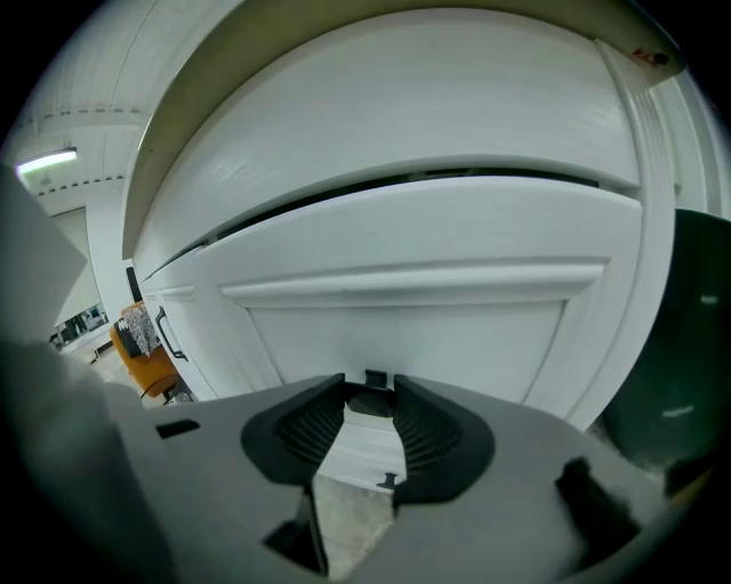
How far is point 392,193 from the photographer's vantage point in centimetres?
6.3

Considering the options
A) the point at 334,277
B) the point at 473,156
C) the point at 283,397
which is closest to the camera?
the point at 473,156

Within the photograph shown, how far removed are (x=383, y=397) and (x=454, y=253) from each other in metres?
0.09

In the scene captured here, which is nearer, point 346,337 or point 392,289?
point 392,289

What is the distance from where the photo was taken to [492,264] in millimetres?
60

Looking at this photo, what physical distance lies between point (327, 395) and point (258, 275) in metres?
0.08

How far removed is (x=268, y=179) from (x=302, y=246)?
38 mm

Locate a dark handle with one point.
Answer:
(371, 392)

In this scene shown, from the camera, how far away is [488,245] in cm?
5.9

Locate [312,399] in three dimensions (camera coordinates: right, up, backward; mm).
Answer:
(-26, -52, -72)

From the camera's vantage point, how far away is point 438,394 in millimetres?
74

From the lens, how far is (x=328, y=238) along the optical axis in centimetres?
8.1

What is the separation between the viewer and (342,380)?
0.10 metres

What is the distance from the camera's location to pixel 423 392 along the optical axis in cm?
7.8

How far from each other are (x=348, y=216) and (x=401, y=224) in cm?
2.3

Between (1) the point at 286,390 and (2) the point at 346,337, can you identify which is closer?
(1) the point at 286,390

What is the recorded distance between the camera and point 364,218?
0.07 metres

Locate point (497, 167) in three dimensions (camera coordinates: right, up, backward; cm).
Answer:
(4.8, 4.6, -4.7)
